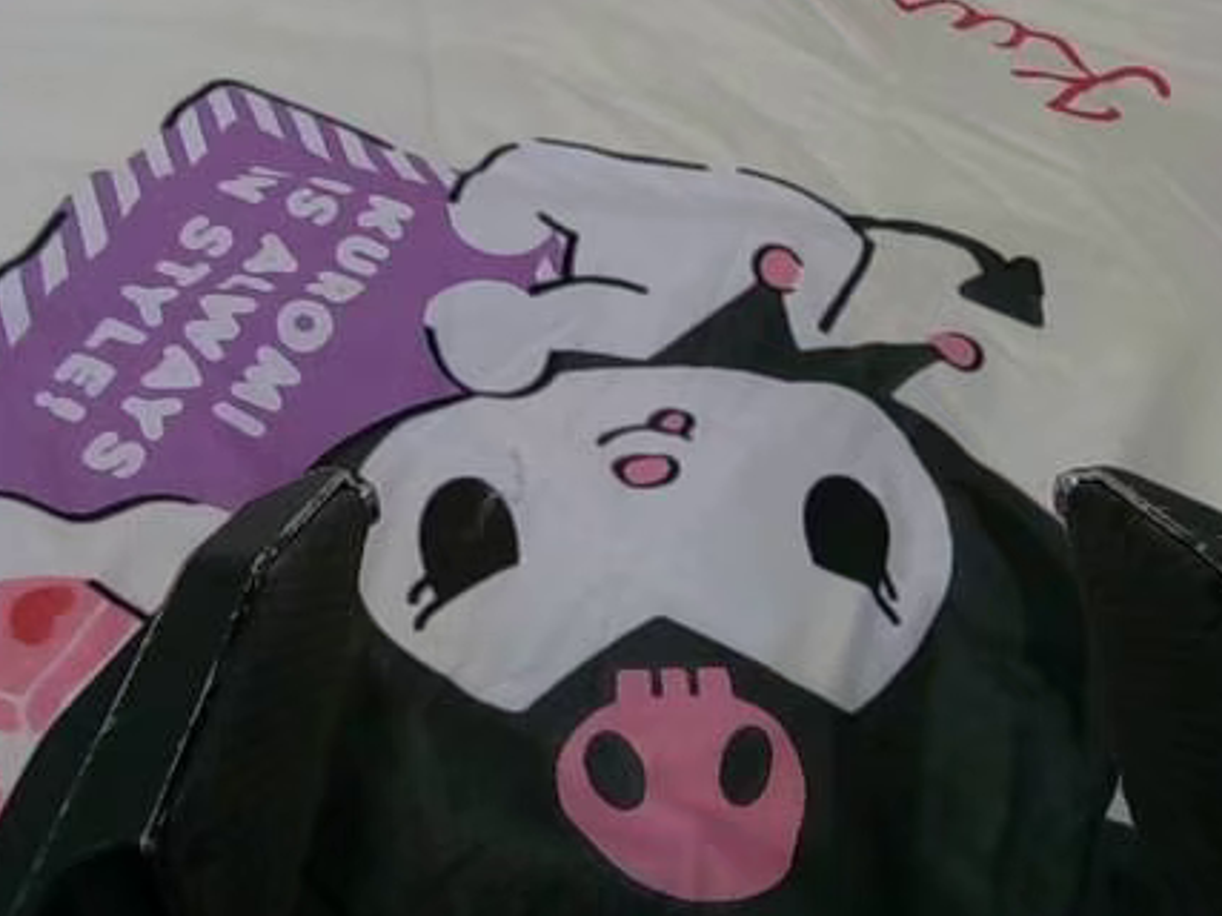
**Question:** Tell me the width of the pink snout at [682, 780] in the real world.
**Answer:** Looks like 3.5 centimeters.

**Question:** How far away from the viewer does the pink snout at [682, 780] sit?
**Answer:** Approximately 17.1 centimeters.

